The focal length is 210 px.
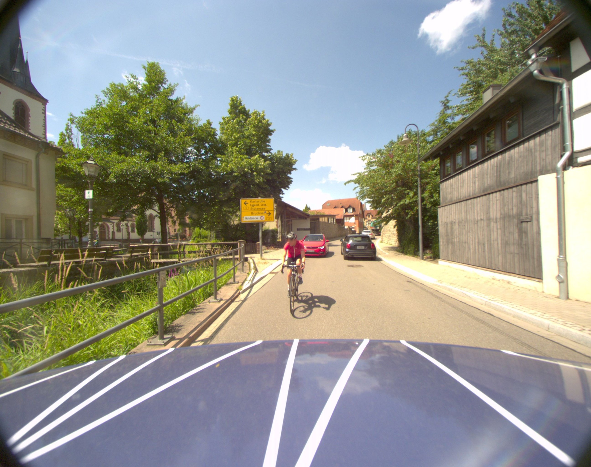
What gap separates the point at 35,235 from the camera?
36.1 ft

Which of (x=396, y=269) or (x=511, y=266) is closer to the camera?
(x=511, y=266)

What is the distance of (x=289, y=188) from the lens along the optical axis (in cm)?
2176

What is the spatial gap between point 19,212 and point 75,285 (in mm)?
9096

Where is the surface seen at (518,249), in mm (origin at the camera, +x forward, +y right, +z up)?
(5088, 5429, -325)

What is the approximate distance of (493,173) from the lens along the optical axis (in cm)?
597

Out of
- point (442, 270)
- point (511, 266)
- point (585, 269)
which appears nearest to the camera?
point (585, 269)

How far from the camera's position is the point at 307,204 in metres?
56.1

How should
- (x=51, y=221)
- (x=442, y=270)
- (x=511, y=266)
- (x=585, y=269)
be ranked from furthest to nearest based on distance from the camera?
1. (x=51, y=221)
2. (x=442, y=270)
3. (x=511, y=266)
4. (x=585, y=269)

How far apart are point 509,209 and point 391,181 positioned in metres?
6.35

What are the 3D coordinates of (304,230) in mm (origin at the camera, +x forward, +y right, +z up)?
(26948, 1081, 741)

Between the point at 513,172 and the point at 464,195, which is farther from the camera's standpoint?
the point at 464,195

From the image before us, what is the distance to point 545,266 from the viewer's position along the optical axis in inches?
174

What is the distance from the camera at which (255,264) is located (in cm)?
1003

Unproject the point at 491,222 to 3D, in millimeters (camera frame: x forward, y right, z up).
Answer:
(5918, 5555, 373)

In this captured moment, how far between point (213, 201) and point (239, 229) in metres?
3.74

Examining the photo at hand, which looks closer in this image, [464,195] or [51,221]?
[464,195]

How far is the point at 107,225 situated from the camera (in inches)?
2028

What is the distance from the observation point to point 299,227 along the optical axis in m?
26.9

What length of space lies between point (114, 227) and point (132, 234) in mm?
5891

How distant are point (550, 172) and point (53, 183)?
20.9m

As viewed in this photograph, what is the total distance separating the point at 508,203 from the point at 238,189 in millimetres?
19960

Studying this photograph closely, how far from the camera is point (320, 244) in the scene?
13.1 metres
